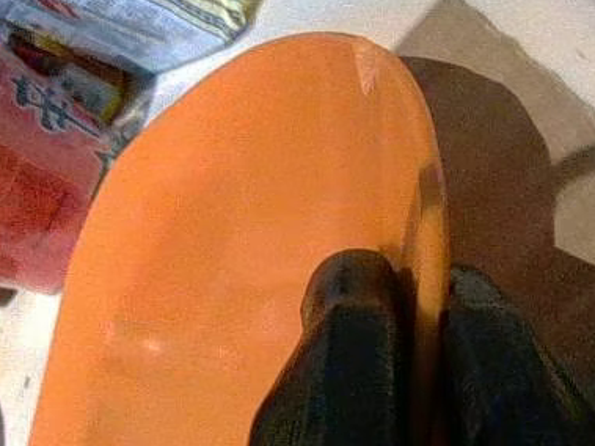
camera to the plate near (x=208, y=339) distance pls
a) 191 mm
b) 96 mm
a
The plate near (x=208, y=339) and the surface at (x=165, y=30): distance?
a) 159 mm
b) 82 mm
a
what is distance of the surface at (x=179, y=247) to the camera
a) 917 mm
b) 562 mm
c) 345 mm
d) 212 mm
d
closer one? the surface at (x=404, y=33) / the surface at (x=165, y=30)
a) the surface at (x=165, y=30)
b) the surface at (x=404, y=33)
b
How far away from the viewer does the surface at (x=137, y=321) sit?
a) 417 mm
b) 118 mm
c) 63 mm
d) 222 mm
d
